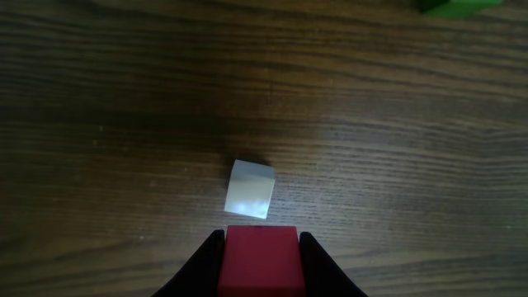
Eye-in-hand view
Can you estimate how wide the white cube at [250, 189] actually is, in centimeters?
2.7 centimetres
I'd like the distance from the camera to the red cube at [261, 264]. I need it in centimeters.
8.0 centimetres
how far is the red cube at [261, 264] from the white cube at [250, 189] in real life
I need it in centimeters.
8.2 centimetres
